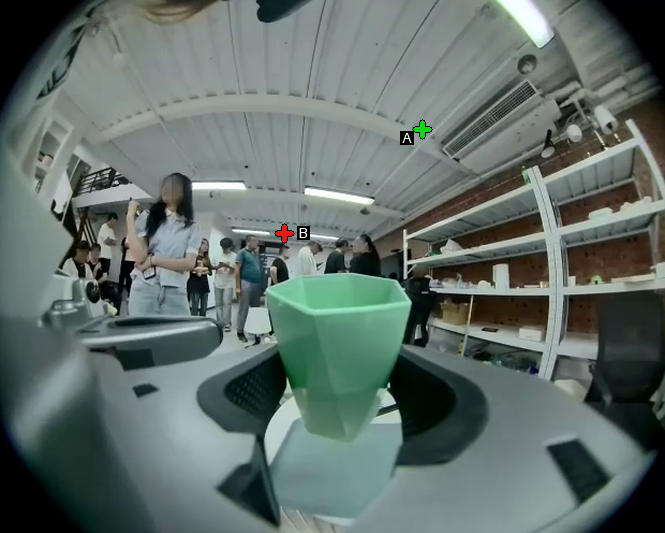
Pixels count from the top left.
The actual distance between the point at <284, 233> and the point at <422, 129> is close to 5.21 m.
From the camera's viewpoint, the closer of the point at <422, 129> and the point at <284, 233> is the point at <422, 129>.
